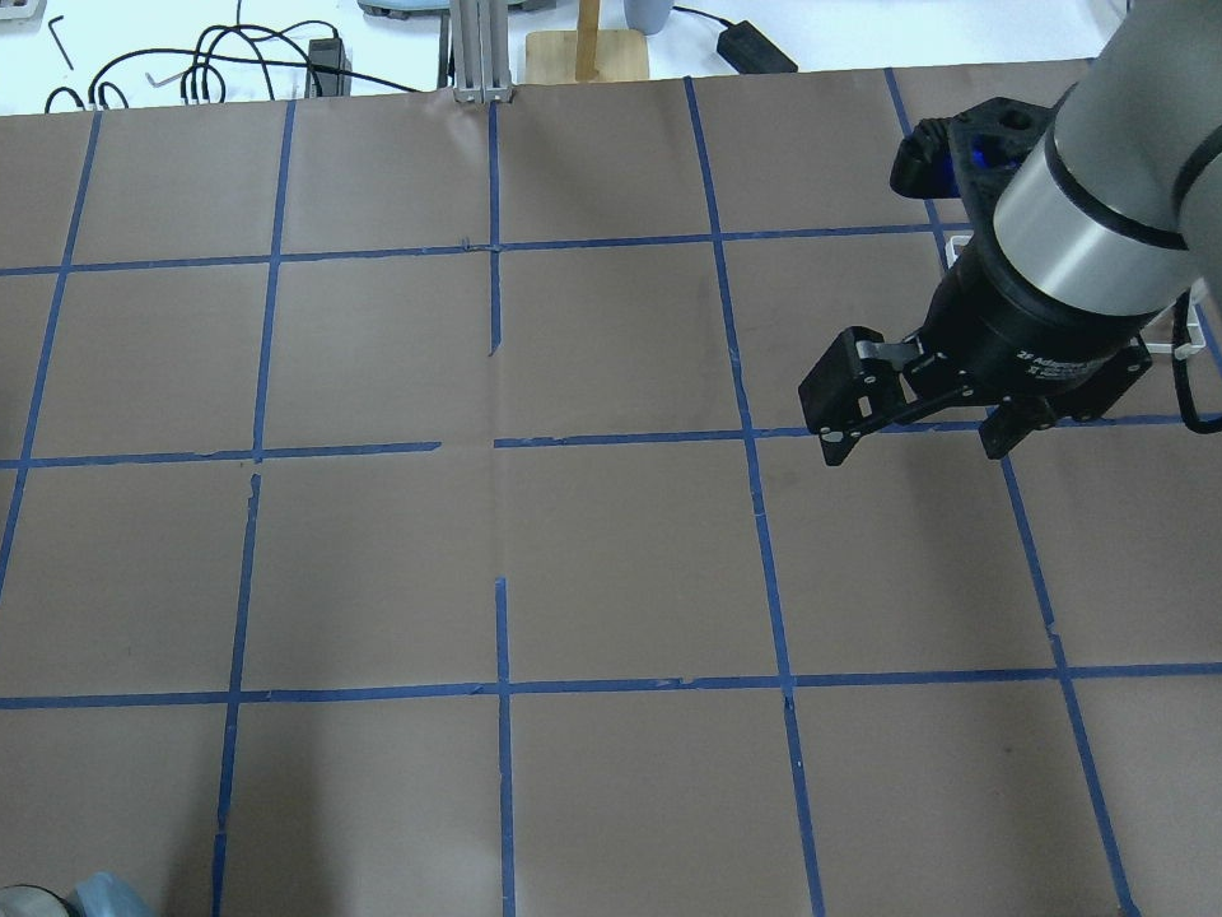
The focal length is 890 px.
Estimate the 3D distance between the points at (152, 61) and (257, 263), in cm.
46.5
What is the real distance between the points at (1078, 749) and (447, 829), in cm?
52.9
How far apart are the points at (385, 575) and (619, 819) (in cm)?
29.5
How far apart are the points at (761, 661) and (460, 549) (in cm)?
28.8
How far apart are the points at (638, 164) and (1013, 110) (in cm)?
64.6
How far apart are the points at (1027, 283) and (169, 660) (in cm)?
72.3
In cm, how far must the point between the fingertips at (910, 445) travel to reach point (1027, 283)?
17.8
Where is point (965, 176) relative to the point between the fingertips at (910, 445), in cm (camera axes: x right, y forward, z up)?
-4.2, -13.3, 11.1
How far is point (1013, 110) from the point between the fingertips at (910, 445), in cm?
18.4
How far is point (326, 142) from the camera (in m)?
1.059
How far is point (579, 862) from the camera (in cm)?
72.0
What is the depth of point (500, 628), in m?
0.804
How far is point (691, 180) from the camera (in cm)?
100.1
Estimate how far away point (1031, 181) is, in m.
0.327
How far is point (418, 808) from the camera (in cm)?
74.8
